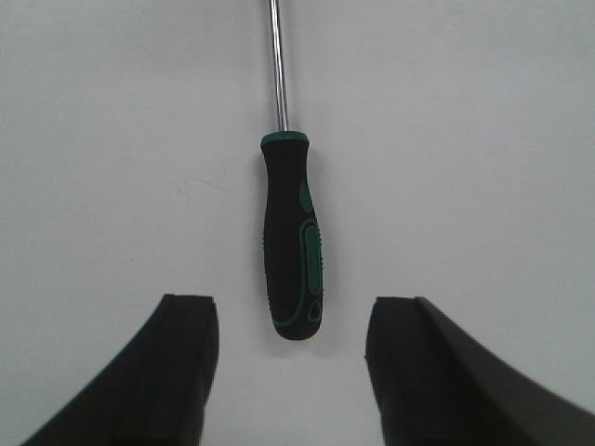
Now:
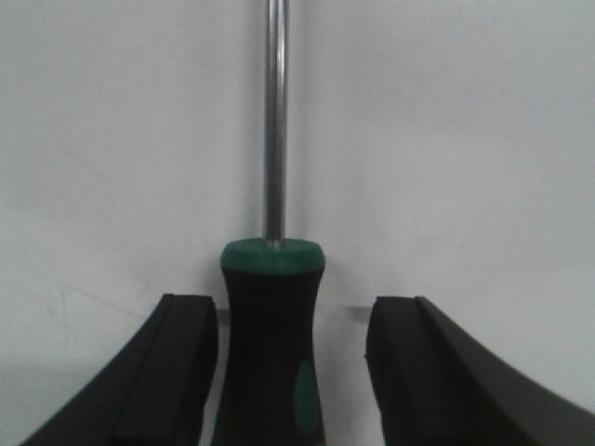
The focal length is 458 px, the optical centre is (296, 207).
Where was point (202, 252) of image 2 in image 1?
[251, 152]
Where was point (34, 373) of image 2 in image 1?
[173, 223]
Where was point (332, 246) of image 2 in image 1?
[315, 143]
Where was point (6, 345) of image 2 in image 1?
[159, 210]
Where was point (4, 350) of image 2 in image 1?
[157, 213]
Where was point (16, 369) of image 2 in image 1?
[164, 222]
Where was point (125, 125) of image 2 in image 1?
[209, 95]
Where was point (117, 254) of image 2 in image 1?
[210, 157]
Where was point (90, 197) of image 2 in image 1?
[196, 131]
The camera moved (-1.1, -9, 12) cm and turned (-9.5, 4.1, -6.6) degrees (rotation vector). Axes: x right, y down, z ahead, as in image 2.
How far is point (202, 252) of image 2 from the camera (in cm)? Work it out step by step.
Same point in image 1: (251, 152)
Lens distortion: small
Without the rotation = (251, 152) rotated by (9.5, -4.1, 6.6) degrees = (227, 65)
Shift in y = 65 - 252 = -187 px
Pixels from centre = 65 - 207 = -142 px
Depth = (focal length * move down - pixels from centre * move ahead) / shift = (458 * (-9) - (-142) * 12) / (-187) = (-4122 - (-1704)) / (-187) = -2418 / (-187) = 12.9 cm
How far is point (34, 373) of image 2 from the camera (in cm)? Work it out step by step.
Same point in image 1: (173, 223)
Lens distortion: small
Without the rotation = (173, 223) rotated by (9.5, -4.1, 6.6) degrees = (139, 130)
Shift in y = 130 - 373 = -243 px
Pixels from centre = 130 - 207 = -77 px
Depth = (focal length * move down - pixels from centre * move ahead) / shift = (458 * (-9) - (-77) * 12) / (-243) = (-4122 - (-924)) / (-243) = -3198 / (-243) = 13.2 cm
